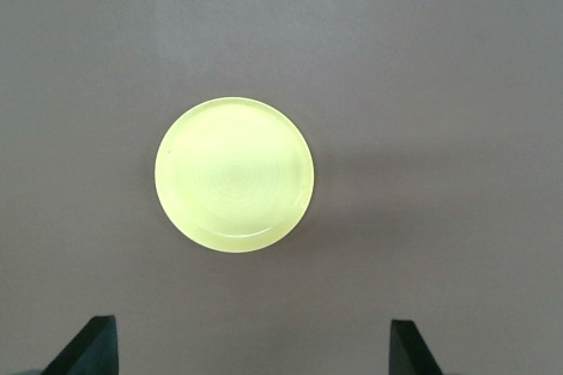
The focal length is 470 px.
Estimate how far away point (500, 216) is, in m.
0.569
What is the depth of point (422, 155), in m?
0.556
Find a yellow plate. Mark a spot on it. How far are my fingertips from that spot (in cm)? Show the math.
Where the fingertips would meet: at (257, 328), depth ≈ 16.4 cm
Yellow plate: at (235, 174), depth ≈ 55.6 cm
Forward = object depth − fingertip depth = 55.6 − 16.4 = 39.2 cm
Right of the fingertips ≈ -5.2 cm
Down from the fingertips ≈ -4.3 cm
Total distance = √(forward² + right² + down²) = √(39.2² + (-5.2)² + (-4.3)²) = 39.8 cm
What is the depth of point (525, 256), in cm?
57.7
